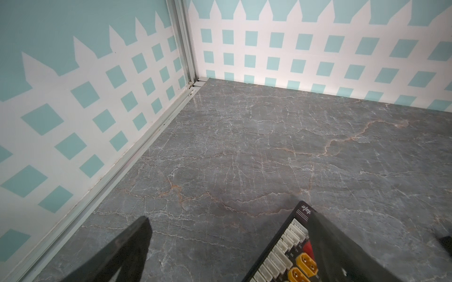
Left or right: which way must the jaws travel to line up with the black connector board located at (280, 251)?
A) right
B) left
A)
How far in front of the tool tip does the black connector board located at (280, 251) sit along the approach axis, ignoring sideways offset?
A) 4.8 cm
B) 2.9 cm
B)
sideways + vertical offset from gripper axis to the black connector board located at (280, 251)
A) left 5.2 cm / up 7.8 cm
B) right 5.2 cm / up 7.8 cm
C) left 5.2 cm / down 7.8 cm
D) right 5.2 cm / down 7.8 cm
D)
